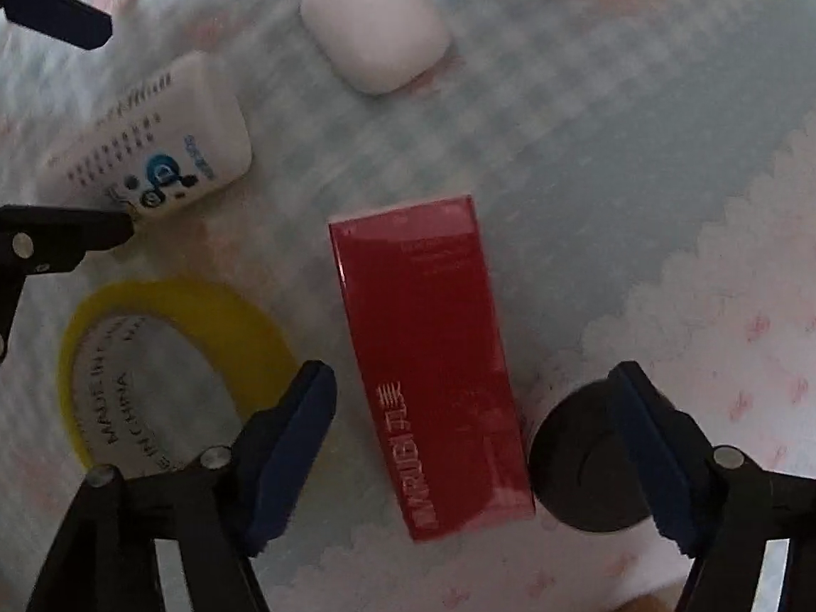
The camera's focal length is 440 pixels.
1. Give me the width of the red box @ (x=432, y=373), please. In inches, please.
1.5 inches
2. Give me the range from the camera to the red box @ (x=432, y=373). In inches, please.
4.3 inches
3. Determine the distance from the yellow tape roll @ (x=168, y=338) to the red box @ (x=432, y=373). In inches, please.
4.3 inches
